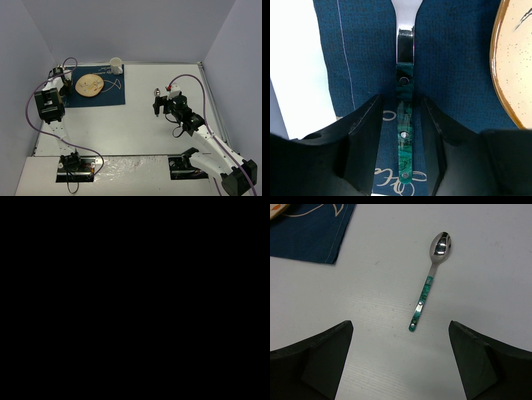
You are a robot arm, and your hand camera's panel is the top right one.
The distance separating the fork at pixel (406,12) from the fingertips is 6.3 centimeters.
